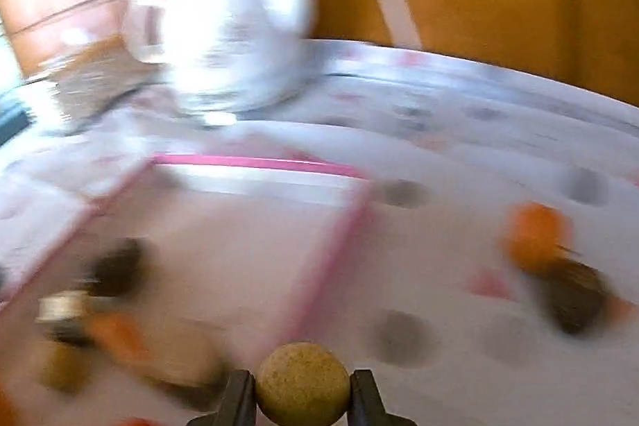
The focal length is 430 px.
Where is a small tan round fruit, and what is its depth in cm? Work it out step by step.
Position in the image: (303, 389)
Endpoints: (256, 386), (350, 386)
Apparent size = 350 - 256 = 94 px
Physical size ≈ 2.5 cm
Distance from the camera = focal length · physical size / apparent size = 430 · 2.5 / 94 = 11.4 cm
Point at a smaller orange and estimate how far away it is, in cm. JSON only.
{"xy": [535, 239], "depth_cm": 20.1}
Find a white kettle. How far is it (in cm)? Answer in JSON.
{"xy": [234, 26], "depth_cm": 35.5}
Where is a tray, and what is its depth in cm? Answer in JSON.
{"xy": [249, 239], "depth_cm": 27.2}
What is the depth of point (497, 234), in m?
0.24
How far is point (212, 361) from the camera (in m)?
0.18
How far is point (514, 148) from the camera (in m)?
0.31
